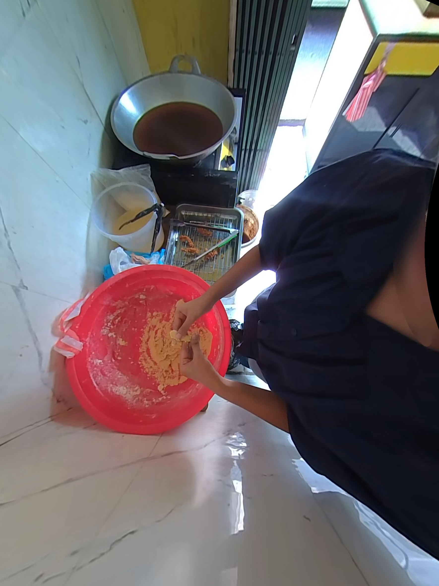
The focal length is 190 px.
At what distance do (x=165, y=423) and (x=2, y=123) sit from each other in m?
0.700

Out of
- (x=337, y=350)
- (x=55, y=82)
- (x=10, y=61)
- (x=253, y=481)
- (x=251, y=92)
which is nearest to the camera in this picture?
(x=337, y=350)

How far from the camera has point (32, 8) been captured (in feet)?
1.282

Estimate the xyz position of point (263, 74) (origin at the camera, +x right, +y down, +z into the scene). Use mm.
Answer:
(193, -951, 813)

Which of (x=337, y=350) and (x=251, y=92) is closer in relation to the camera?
(x=337, y=350)

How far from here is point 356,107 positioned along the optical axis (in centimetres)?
116.7

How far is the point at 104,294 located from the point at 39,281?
0.141 m

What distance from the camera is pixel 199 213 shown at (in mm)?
778

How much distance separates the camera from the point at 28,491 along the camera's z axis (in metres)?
0.274

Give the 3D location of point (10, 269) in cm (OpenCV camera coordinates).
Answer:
(-42.1, -4.8, 37.6)

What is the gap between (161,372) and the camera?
629mm

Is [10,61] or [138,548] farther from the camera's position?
[10,61]

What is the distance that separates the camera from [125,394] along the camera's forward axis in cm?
55.5

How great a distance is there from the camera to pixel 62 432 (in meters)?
0.435

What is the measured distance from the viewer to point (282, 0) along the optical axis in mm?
608

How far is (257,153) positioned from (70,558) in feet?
5.074

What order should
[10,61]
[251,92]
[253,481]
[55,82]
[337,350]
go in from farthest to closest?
[251,92] → [55,82] → [10,61] → [253,481] → [337,350]

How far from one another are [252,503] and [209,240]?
72.5 centimetres

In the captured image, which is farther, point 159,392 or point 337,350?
point 159,392

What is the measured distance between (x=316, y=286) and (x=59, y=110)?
0.714 metres

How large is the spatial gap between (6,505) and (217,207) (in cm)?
87.9

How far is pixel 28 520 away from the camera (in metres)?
0.231

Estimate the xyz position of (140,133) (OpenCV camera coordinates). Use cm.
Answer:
(-33.9, -68.2, 79.8)
